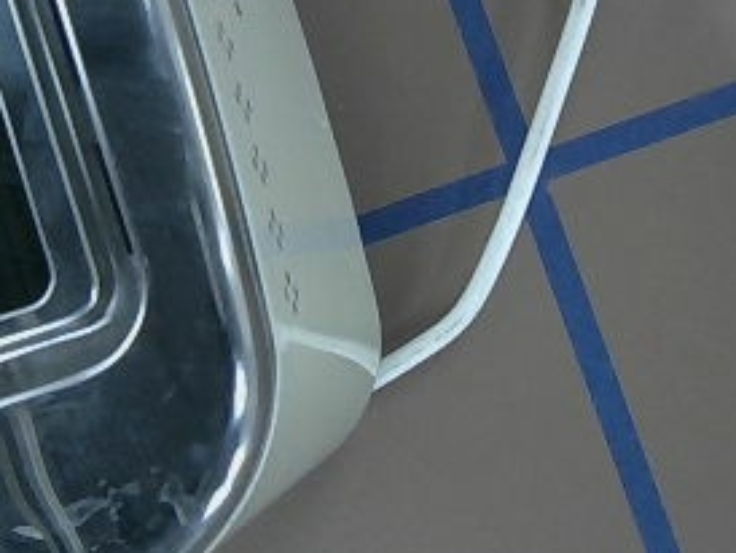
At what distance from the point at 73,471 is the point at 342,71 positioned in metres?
0.212

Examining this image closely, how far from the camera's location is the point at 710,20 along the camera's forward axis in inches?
15.35

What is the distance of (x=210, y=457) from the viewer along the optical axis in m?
0.225

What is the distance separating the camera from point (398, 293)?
40.6 centimetres

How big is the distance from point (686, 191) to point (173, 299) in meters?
0.216

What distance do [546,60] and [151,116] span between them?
20.1 centimetres

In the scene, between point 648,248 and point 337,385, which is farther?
point 648,248

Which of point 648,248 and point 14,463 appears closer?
point 14,463

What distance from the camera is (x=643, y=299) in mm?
394

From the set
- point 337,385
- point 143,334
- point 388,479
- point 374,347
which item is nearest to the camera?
point 143,334

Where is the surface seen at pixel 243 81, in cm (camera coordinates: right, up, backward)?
(-2.7, 4.2, -26.9)

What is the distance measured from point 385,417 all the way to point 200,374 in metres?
0.186

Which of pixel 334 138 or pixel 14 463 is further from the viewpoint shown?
pixel 334 138

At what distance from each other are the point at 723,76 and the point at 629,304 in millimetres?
80

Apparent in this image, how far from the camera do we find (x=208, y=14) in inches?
9.97

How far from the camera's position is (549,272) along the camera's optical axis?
15.68 inches

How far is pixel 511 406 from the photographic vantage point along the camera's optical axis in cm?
40.0

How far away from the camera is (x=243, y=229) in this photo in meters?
0.231

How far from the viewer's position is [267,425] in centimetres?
23.1

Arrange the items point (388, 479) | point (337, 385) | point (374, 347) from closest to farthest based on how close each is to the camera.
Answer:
point (337, 385), point (374, 347), point (388, 479)

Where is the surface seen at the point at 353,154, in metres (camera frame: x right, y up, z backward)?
(-0.005, 0.040, -0.408)

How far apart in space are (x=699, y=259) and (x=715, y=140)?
1.52 inches

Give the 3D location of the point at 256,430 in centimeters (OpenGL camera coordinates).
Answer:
(-1.9, -2.7, -22.8)
